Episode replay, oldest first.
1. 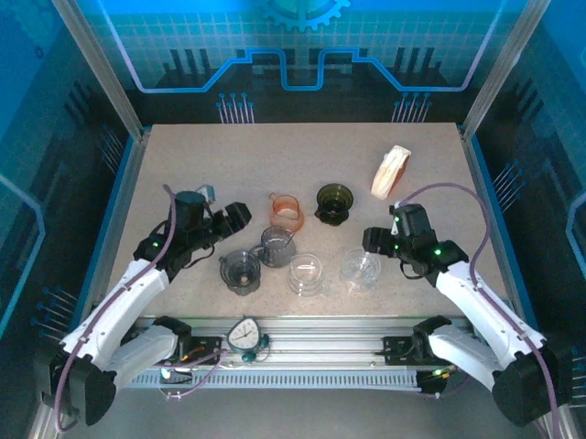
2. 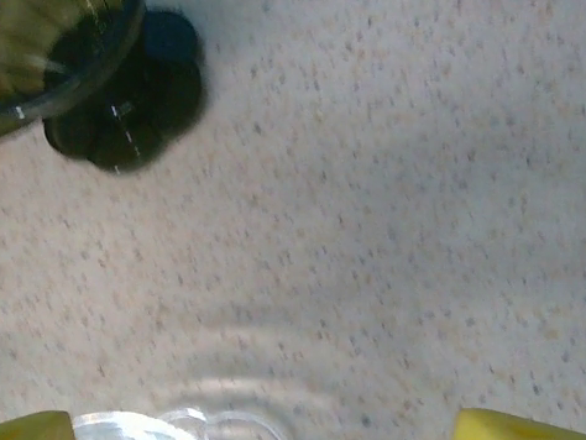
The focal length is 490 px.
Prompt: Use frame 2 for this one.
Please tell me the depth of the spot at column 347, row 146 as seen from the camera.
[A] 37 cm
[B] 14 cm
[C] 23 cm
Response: [C] 23 cm

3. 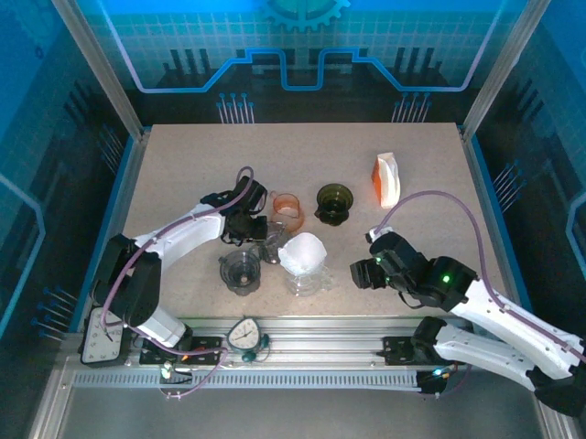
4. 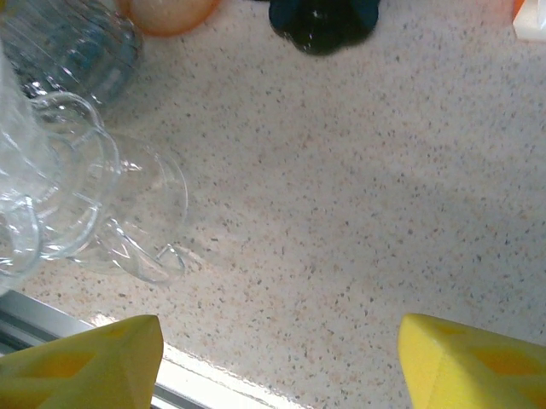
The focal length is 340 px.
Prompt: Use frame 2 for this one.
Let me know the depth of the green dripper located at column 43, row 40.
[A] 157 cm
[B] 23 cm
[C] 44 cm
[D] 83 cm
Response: [B] 23 cm

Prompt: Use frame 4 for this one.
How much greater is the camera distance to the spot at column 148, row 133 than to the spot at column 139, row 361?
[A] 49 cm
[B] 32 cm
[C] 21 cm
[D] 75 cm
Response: [C] 21 cm

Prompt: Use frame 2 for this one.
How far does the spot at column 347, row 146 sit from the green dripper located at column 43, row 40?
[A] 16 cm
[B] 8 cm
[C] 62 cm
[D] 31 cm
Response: [A] 16 cm

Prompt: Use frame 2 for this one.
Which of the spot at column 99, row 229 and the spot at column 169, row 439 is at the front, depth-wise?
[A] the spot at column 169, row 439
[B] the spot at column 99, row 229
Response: [A] the spot at column 169, row 439

